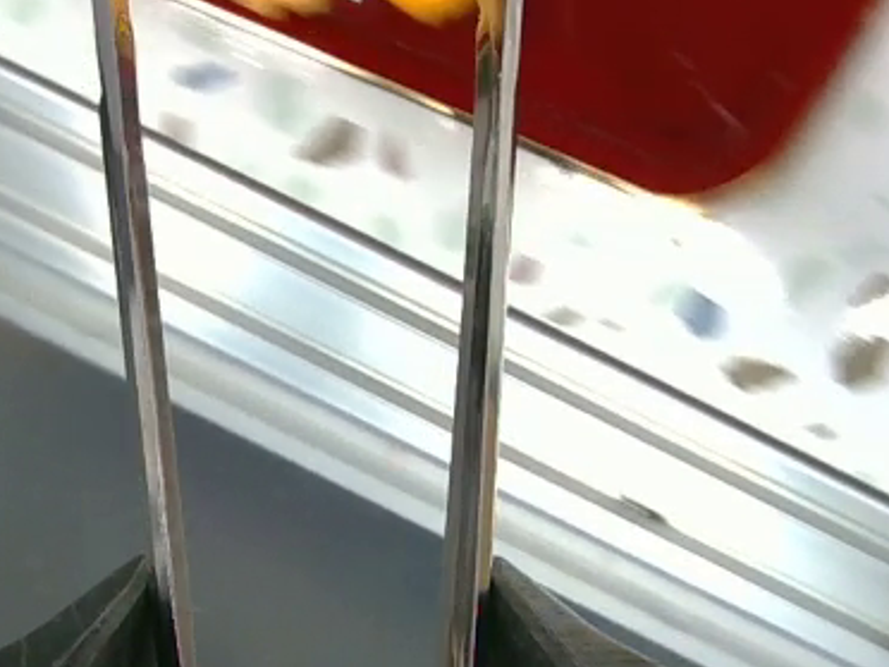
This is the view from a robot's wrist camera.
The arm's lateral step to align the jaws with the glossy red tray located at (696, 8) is 10.0 cm to the right.
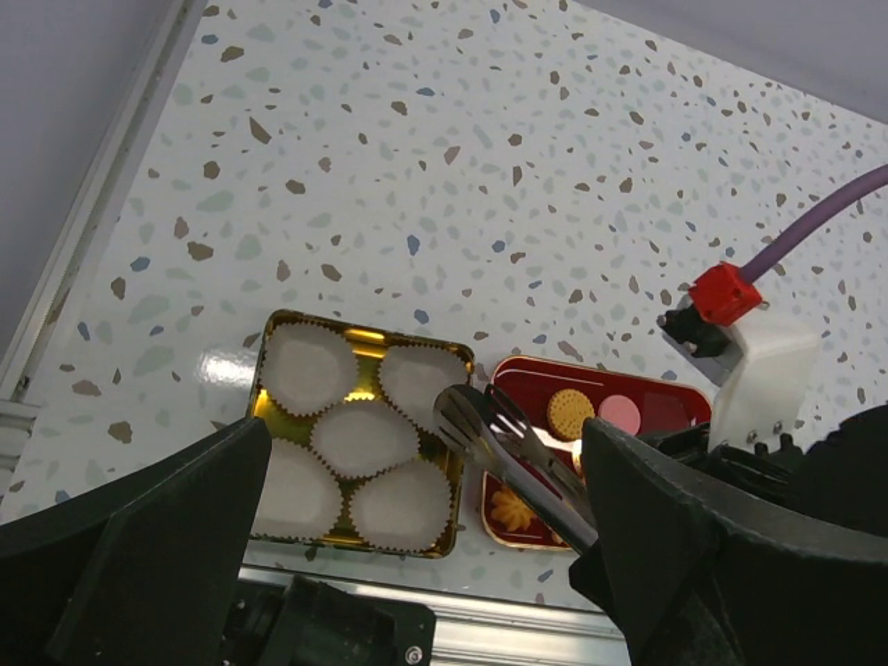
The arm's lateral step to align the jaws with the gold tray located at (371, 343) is 6.0 cm to the left.
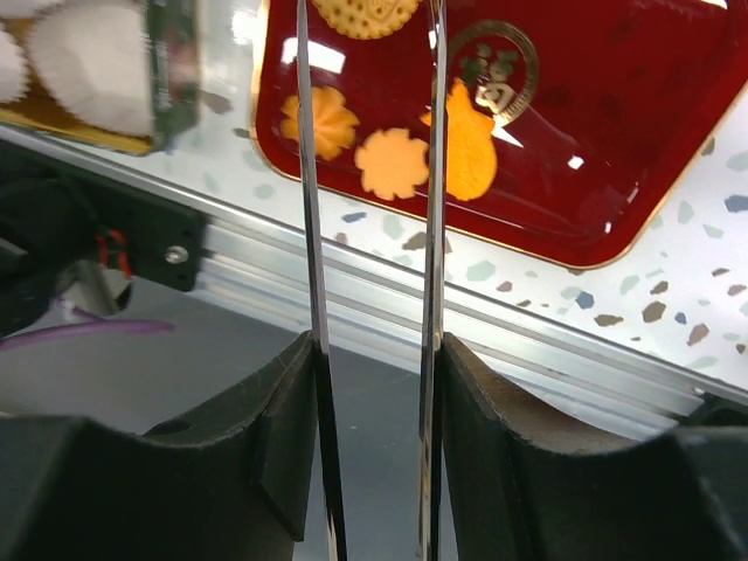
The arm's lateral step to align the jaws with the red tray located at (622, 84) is 12.9 cm to the right.
